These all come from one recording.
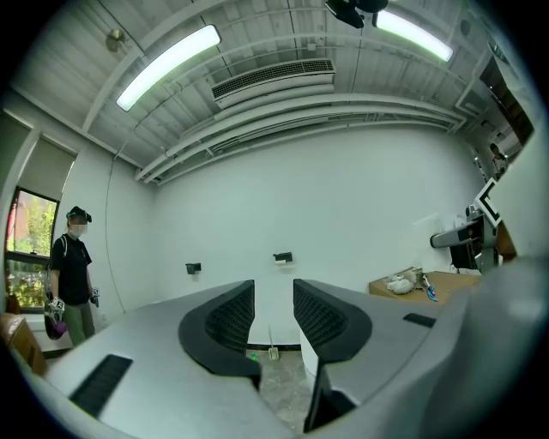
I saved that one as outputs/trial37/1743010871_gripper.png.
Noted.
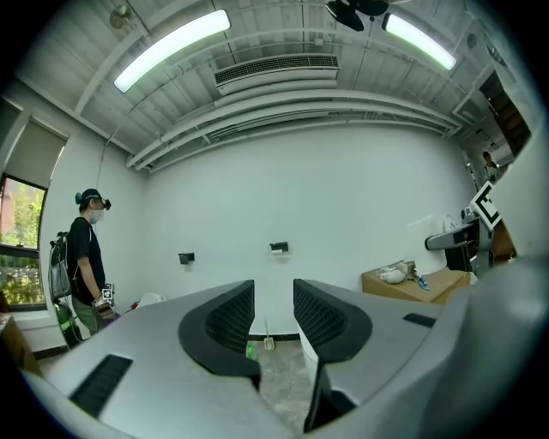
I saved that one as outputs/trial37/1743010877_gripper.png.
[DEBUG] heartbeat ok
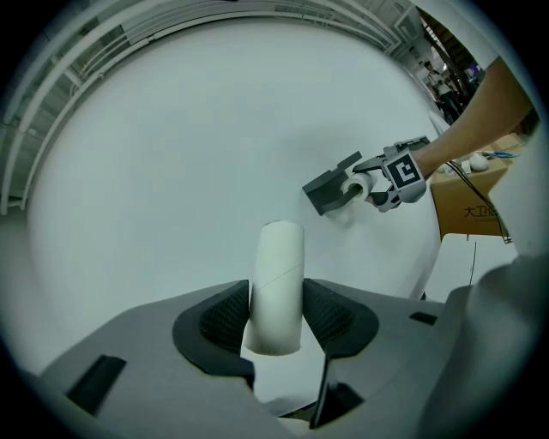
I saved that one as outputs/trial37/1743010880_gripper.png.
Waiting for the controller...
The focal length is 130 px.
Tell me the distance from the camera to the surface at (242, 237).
about 1.0 ft
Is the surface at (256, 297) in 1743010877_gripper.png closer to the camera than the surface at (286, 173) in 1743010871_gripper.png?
yes
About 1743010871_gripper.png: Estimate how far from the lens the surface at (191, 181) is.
about 6.1 ft
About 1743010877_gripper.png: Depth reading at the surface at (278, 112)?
about 4.3 ft
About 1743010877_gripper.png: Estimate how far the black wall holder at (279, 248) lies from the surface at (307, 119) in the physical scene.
about 6.0 ft
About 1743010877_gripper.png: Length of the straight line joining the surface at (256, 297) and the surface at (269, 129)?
about 7.1 ft
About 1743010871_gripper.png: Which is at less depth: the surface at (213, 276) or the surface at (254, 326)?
the surface at (254, 326)
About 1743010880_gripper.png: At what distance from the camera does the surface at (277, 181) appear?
about 1.1 ft
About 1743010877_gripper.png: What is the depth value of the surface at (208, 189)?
about 5.2 ft
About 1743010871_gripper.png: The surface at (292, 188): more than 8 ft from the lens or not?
no
